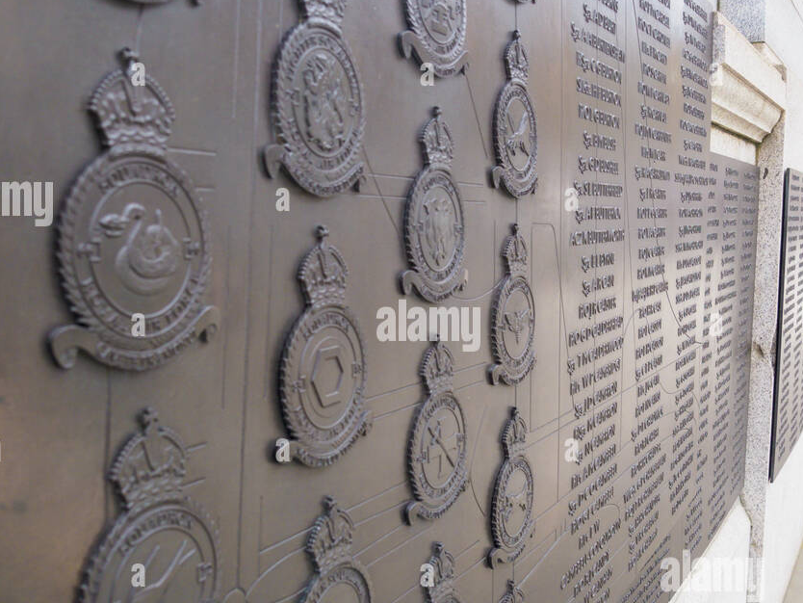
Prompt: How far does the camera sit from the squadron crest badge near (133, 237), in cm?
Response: Close to 67.7cm.

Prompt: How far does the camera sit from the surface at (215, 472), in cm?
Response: Close to 75.2cm.

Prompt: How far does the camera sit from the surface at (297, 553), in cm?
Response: Close to 83.5cm.

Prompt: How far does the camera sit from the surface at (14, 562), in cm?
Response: Close to 63.5cm.

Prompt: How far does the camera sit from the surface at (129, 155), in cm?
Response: Close to 66.8cm.

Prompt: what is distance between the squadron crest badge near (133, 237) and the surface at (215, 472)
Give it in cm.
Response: I get 17.0cm.

